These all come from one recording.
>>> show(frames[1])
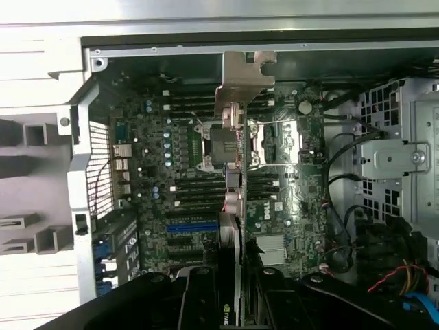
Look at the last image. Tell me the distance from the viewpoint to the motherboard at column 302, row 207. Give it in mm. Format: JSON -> {"result_mm": 409}
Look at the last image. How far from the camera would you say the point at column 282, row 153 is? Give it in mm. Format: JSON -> {"result_mm": 402}
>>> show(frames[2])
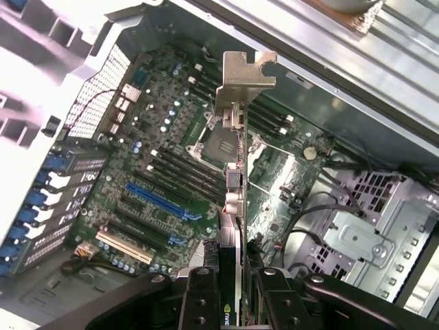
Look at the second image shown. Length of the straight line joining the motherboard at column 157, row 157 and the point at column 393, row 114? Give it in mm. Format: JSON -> {"result_mm": 291}
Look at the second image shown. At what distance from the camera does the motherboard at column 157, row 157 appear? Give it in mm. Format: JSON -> {"result_mm": 389}
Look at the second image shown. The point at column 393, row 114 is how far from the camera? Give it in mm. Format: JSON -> {"result_mm": 253}
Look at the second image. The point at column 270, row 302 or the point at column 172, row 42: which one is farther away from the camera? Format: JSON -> {"result": "point at column 172, row 42"}
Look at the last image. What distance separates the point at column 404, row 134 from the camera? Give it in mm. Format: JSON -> {"result_mm": 257}
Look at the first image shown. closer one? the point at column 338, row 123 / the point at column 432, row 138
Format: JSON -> {"result": "point at column 432, row 138"}
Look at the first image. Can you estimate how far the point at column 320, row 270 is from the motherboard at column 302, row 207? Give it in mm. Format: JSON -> {"result_mm": 105}
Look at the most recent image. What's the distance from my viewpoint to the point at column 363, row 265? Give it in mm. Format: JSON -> {"result_mm": 334}
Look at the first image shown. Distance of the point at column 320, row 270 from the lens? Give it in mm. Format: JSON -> {"result_mm": 417}
